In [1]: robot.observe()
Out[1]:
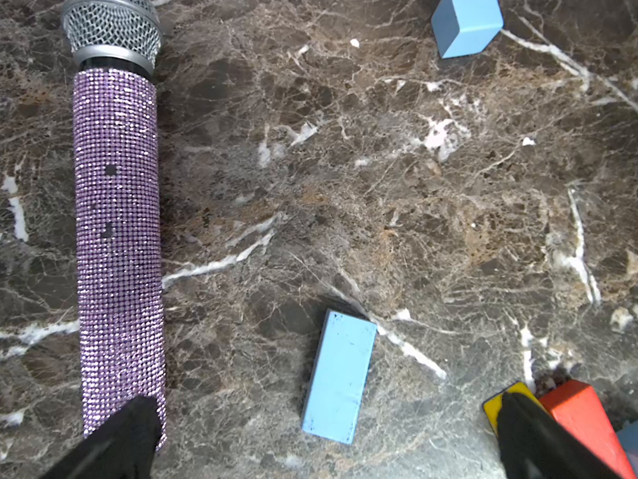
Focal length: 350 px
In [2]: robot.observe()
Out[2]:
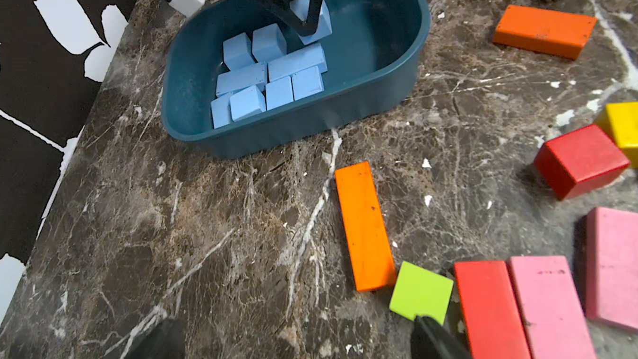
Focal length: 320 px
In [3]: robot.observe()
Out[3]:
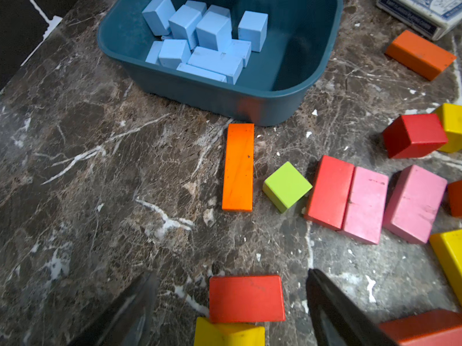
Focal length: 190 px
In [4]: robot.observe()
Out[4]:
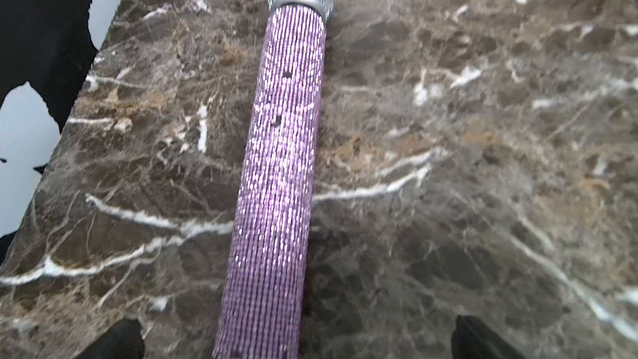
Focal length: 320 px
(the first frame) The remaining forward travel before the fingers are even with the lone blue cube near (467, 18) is 0.186 m.
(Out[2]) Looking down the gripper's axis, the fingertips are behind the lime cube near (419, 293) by 0.073 m.
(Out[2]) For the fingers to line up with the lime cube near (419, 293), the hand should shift 0.078 m right.
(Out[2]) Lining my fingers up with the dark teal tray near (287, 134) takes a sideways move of 0.004 m left.
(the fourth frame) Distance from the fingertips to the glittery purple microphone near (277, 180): 0.067 m.
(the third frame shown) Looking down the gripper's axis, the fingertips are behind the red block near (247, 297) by 0.033 m.
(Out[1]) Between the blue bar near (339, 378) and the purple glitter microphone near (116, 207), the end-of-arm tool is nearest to the blue bar.
